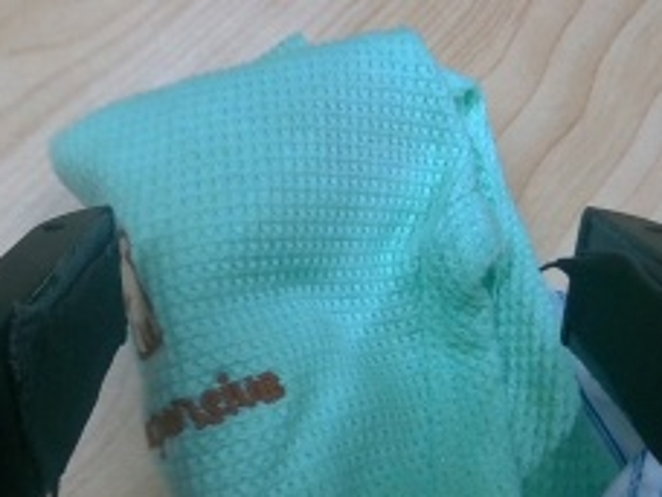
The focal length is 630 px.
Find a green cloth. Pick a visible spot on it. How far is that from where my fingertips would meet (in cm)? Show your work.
Where the fingertips would meet: pixel (355, 267), depth ≈ 11.2 cm
Green cloth: pixel (344, 329), depth ≈ 11.6 cm
Ahead = object depth - fingertip depth = 11.6 - 11.2 = 0.4 cm
Right of the fingertips ≈ -0.2 cm
Down from the fingertips ≈ 1.2 cm
Total distance = √(ahead² + right² + down²) = √(0.4² + (-0.2)² + 1.2²) = 1.3 cm
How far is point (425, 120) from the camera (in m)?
0.13
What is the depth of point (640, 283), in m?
0.09
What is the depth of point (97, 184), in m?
0.11
